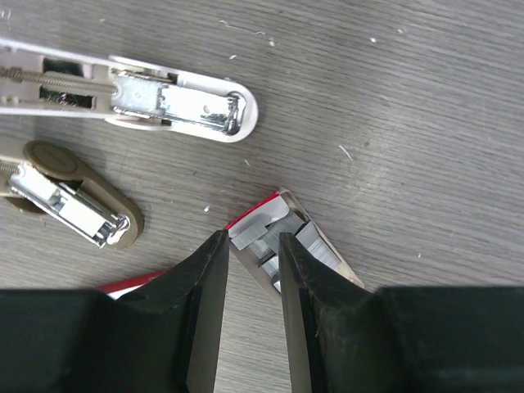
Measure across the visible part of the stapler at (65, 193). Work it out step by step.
Real size ≈ 3.0 cm
Opposite edges: (55, 217), (81, 161)
Size in pixels = √((81 − 55)² + (217 − 161)²) = 62 px
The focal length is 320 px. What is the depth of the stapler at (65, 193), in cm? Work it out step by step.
Depth = focal length × real size / size in pixels = 320 × 3.0 / 62 = 15.5 cm
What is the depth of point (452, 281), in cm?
17.6
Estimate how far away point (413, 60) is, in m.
0.143
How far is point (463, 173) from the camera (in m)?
0.158
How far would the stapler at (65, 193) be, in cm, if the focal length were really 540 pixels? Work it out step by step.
Depth = focal length × real size / size in pixels = 540 × 3.0 / 62 = 26.1 cm
